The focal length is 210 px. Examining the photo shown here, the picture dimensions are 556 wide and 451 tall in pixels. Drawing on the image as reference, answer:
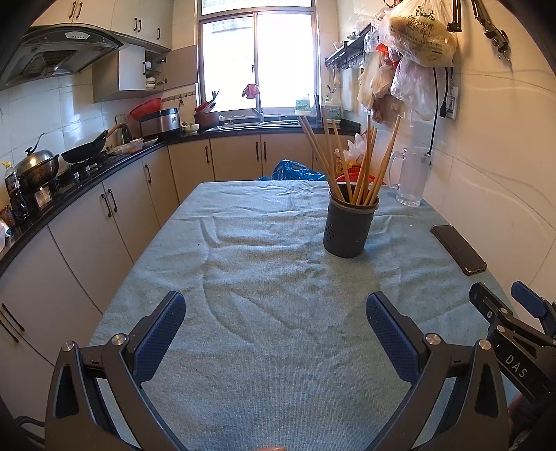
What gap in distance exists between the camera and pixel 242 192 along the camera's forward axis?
1.861 feet

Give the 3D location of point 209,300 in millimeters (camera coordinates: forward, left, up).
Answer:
(270, 91, -93)

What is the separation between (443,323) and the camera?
8.25 inches

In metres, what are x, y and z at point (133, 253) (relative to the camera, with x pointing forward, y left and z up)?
(1.041, 0.833, -0.130)

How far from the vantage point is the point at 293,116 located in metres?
1.749

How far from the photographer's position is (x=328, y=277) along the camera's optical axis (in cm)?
30.7

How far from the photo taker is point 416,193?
1.619ft

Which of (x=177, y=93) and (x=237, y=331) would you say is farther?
(x=177, y=93)

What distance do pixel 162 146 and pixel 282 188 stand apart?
1.215 metres

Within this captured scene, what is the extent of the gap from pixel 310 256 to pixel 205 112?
1.711 meters

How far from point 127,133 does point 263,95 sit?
126.6 centimetres

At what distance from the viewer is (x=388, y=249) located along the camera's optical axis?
1.164 feet

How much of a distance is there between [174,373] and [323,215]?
0.401 meters

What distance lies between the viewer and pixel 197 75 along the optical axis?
150.2cm

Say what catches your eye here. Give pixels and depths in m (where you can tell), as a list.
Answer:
- grey holder (348, 227): 0.310 m
- range hood (59, 52)
- wok (85, 153)
- sink tap (260, 117): 1.624 m
- counter (264, 278): 0.306 m
- chopsticks (362, 178): 0.329 m

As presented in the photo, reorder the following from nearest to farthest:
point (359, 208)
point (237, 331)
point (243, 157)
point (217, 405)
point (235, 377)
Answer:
point (217, 405)
point (235, 377)
point (237, 331)
point (359, 208)
point (243, 157)

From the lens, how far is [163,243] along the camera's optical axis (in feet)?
1.234

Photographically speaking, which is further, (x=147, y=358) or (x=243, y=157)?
(x=243, y=157)
